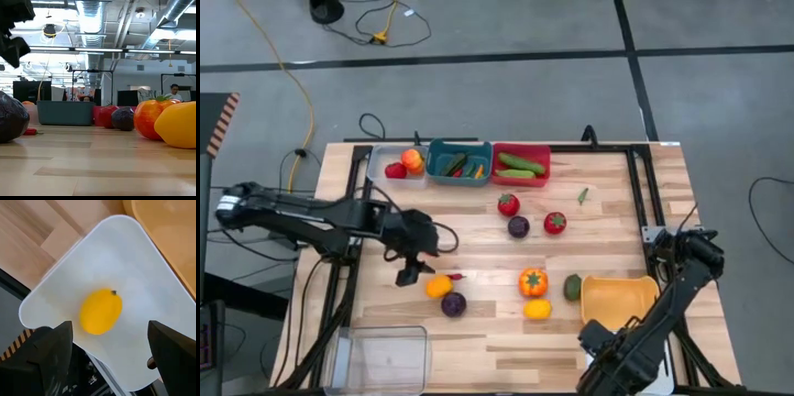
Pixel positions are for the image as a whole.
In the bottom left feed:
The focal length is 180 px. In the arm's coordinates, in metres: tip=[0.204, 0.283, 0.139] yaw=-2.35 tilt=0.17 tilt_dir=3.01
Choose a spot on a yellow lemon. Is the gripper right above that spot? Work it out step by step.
Yellow lemon: at (101, 311)
Where the gripper would land: (92, 263)
Gap right in the picture ≈ 0.007 m
Gap up in the picture ≈ -0.052 m
Picture right, in the arm's axes = (cos(yaw), sin(yaw)) = (cos(-2.35), sin(-2.35)) = (-0.703, -0.711)
Picture up, in the arm's axes = (-sin(yaw), cos(yaw)) = (0.711, -0.703)
Move = gap right · picture right + gap up · picture up = 0.007 · (-0.703, -0.711) + (-0.052) · (0.711, -0.703) = (-0.042, 0.032) m
Target = tip + move = (0.204, 0.283) + (-0.042, 0.032) = (0.162, 0.315) m
Distance to move = √((-0.042)² + 0.032²) = 0.053 m
Lined up (within 0.02 m)? 0.053 ≥ 0.02, so no
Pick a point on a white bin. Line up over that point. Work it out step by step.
White bin: at (152, 298)
Where the gripper would land: (92, 263)
Gap right in the picture ≈ 0.089 m
Gap up in the picture ≈ -0.056 m
Picture right, in the arm's axes = (cos(yaw), sin(yaw)) = (cos(-2.35), sin(-2.35)) = (-0.703, -0.711)
Picture up, in the arm's axes = (-sin(yaw), cos(yaw)) = (0.711, -0.703)
Move = gap right · picture right + gap up · picture up = 0.089 · (-0.703, -0.711) + (-0.056) · (0.711, -0.703) = (-0.102, -0.024) m
Target = tip + move = (0.204, 0.283) + (-0.102, -0.024) = (0.102, 0.259) m
Distance to move = √((-0.102)² + (-0.024)²) = 0.105 m
Lined up before moving (within 0.02 m)? 0.105 ≥ 0.02, so no
